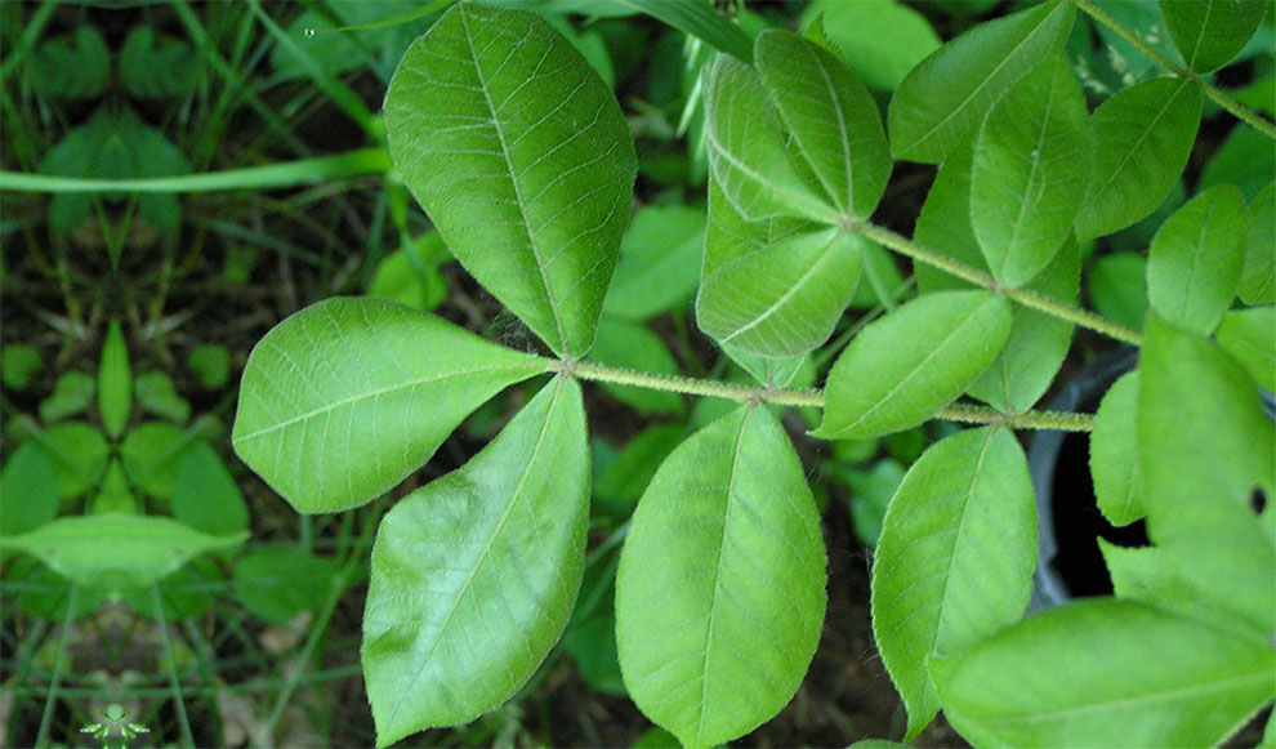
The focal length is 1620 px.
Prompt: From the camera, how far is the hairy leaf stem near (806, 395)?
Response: That's 28.1cm.

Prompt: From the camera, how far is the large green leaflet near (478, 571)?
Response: That's 28.0cm.

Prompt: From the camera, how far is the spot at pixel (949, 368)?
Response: That's 25.8cm.

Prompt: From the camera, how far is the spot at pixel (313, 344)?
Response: That's 28.1cm.

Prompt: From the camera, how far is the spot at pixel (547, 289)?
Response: That's 28.6cm.

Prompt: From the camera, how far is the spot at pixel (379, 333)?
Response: That's 28.4cm.

